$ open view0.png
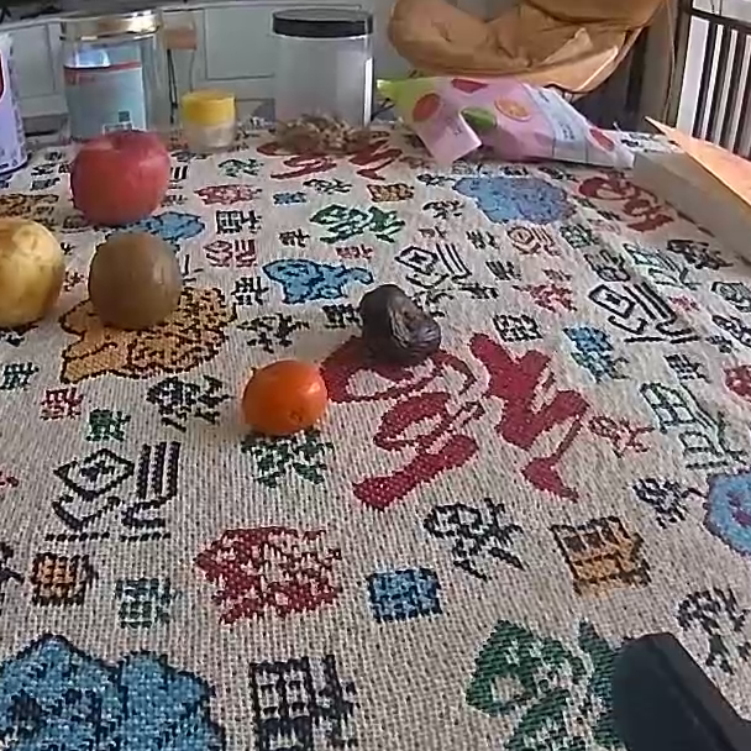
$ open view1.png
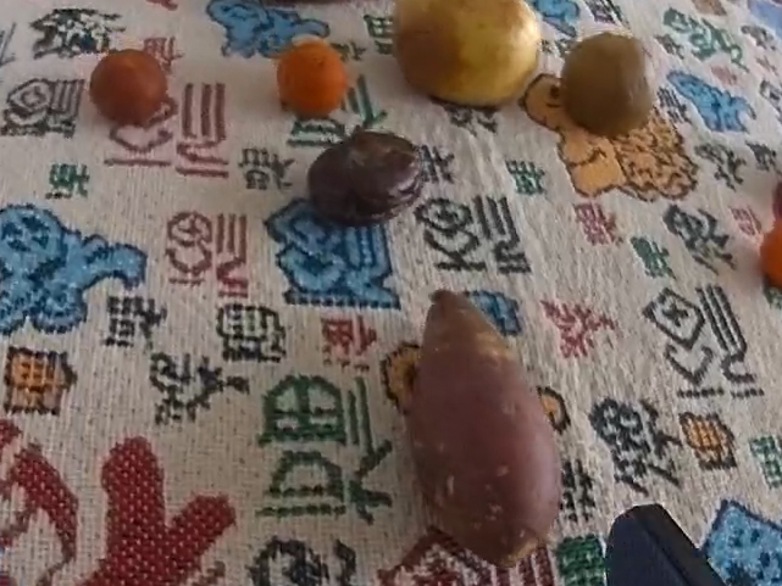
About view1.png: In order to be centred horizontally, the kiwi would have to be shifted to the left.
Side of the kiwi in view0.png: left.
